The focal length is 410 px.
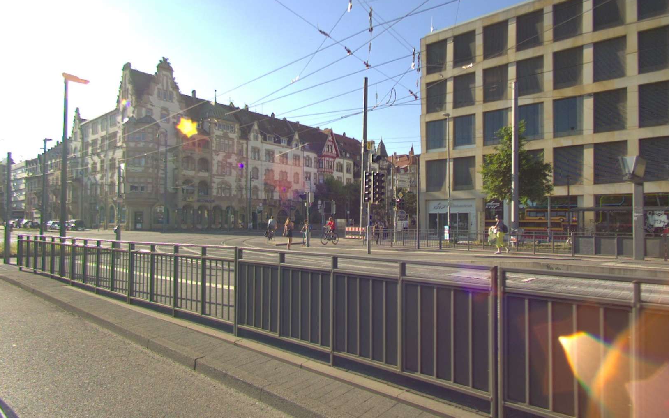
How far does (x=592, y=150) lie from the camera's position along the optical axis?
30.9 metres

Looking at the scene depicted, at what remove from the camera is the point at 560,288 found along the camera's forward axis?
9.70 meters

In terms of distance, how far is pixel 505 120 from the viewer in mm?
35213

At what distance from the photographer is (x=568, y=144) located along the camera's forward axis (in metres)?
31.9

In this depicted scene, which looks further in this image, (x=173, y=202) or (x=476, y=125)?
(x=173, y=202)

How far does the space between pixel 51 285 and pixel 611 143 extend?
34.6 m

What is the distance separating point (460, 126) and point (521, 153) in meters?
10.8

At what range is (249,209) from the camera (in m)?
62.4

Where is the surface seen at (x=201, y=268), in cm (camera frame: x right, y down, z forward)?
(-427, 186, 1309)

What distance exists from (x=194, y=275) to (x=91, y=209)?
7026 cm

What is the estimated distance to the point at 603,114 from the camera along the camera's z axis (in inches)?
1209

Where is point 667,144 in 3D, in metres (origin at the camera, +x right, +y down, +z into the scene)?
(22.54, -4.22, 28.25)

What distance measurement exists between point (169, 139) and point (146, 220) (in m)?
12.5

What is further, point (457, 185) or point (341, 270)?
point (457, 185)

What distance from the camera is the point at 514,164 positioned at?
87.4 feet

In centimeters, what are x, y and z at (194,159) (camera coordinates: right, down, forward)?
(-2163, -747, 6303)

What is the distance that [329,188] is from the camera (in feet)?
258

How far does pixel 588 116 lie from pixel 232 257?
28278 millimetres

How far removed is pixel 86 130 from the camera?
238 feet

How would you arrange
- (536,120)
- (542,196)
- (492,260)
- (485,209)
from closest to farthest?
(492,260)
(542,196)
(536,120)
(485,209)

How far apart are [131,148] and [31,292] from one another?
56410 millimetres

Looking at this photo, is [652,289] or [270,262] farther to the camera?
[270,262]

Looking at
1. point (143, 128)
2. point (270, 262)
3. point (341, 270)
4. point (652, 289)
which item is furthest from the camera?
point (143, 128)
